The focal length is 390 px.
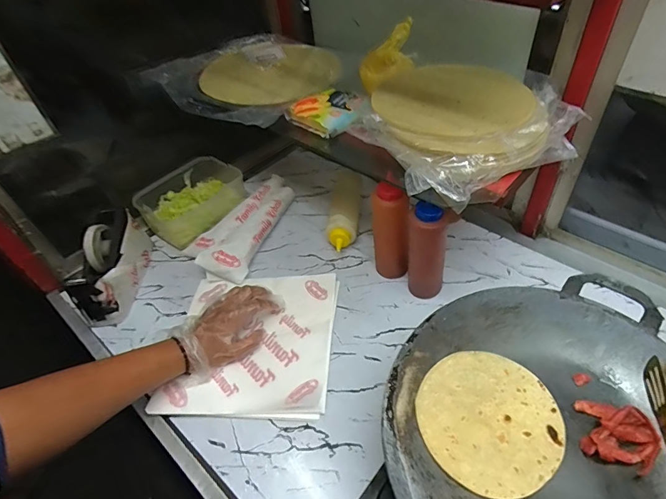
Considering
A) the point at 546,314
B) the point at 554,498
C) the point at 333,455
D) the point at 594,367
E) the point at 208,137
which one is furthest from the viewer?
the point at 208,137

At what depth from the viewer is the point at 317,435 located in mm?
537

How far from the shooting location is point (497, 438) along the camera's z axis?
0.380 meters

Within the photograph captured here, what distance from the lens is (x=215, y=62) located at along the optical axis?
75.8cm

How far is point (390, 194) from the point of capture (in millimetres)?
580

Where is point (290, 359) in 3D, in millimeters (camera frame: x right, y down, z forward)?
(-63, 170, 618)

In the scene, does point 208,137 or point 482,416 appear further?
point 208,137

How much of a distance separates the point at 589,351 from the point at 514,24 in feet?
1.786

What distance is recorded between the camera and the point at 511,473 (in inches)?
14.27

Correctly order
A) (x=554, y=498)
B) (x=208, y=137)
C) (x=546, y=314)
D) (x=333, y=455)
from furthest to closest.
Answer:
(x=208, y=137) > (x=333, y=455) > (x=546, y=314) > (x=554, y=498)

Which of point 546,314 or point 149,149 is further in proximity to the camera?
point 149,149

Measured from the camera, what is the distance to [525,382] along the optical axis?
419 millimetres

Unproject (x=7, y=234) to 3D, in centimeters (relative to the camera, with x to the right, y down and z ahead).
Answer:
(-51.1, -2.4, 67.4)

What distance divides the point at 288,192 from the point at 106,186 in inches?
16.99

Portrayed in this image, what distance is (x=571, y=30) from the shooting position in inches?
19.90

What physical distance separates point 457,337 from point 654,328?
0.223 metres

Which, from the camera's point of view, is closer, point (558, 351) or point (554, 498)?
point (554, 498)

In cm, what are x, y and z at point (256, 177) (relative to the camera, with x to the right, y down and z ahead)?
(-18.1, -17.5, 97.4)

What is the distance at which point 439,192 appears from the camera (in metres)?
0.436

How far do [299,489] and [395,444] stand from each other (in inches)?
7.23

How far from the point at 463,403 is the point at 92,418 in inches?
17.16

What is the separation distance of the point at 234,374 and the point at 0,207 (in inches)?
17.55

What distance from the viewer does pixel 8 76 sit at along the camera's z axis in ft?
1.935
